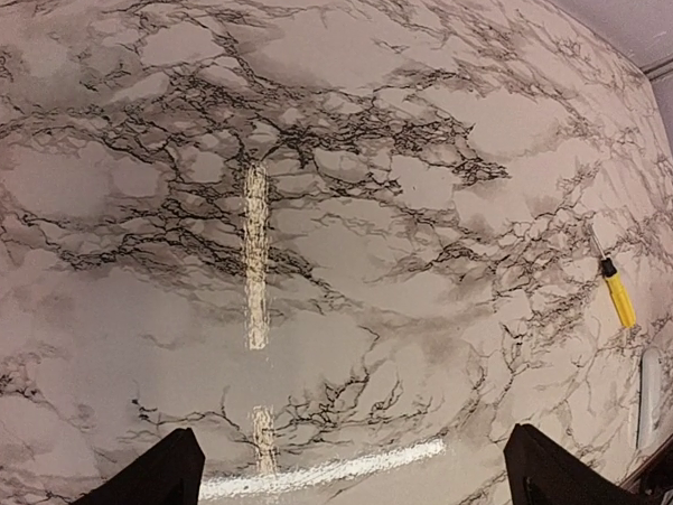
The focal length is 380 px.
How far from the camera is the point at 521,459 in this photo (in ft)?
0.266

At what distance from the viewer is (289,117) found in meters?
0.246

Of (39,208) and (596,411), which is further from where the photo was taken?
(596,411)

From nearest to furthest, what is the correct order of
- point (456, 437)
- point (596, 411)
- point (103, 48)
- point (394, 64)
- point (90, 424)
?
point (90, 424)
point (103, 48)
point (456, 437)
point (394, 64)
point (596, 411)

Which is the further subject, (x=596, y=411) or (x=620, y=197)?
(x=620, y=197)

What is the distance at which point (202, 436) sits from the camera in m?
0.196

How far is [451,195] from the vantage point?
285mm

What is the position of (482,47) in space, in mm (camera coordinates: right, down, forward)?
(150, -214, 335)

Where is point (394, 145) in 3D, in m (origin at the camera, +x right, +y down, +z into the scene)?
(0.043, -0.080, 0.272)

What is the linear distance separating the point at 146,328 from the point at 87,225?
0.070 m

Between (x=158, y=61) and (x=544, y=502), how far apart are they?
300 mm

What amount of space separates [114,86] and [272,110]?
111 mm

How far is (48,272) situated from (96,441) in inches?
4.02

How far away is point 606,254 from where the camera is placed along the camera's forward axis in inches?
14.27

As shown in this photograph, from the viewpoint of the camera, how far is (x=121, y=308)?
19.1cm

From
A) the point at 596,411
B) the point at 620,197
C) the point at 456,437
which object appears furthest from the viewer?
the point at 620,197

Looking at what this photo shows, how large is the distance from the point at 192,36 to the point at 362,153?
0.153 m

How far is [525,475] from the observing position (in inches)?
3.04

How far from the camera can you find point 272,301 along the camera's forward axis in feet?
0.735

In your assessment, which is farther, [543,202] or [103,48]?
[543,202]

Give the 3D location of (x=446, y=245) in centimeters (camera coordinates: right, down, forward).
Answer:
(8.2, -0.5, 27.6)

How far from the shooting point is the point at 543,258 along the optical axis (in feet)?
1.035

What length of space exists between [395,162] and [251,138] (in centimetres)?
10.6
